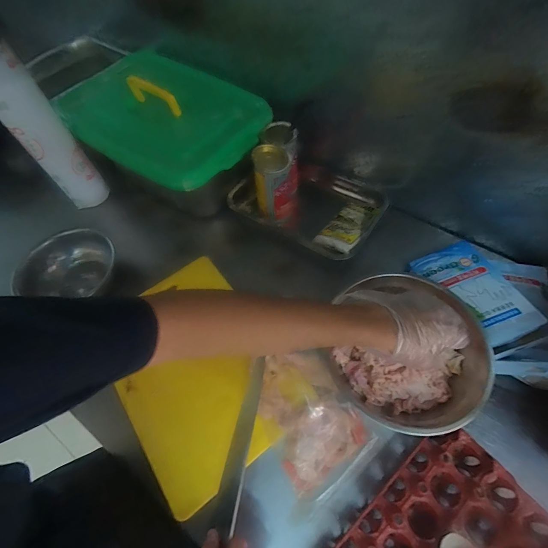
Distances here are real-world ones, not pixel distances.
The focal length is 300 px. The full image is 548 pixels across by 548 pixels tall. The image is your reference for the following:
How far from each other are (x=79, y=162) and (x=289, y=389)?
0.612m

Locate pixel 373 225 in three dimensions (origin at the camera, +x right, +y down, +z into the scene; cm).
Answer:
(19.2, -9.4, 58.5)

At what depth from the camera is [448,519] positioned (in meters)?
0.360

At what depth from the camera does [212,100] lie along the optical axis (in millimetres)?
633

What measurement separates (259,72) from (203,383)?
23.06 inches

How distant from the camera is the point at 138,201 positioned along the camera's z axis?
0.669 meters

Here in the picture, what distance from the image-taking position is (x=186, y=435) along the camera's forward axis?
453mm

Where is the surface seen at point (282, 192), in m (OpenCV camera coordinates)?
(0.016, -0.154, 0.568)

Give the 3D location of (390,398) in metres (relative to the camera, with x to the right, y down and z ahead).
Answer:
(0.174, 0.186, 0.452)

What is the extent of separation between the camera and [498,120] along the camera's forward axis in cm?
42.9

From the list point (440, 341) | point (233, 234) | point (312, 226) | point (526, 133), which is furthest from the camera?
point (312, 226)

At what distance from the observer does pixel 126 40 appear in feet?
2.645

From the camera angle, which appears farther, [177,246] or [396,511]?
[177,246]

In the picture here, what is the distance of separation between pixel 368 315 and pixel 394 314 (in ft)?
0.127

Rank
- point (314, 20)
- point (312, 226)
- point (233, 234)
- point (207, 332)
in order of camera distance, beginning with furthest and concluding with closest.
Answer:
point (312, 226)
point (233, 234)
point (314, 20)
point (207, 332)

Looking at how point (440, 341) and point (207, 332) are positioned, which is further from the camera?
point (440, 341)

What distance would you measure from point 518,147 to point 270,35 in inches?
17.63

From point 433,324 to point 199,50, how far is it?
2.252 ft

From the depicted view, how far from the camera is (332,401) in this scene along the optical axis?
1.465ft

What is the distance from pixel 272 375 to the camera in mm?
462

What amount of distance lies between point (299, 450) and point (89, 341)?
32.2 cm

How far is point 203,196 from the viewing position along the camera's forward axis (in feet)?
2.196

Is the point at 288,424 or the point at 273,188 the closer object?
the point at 288,424
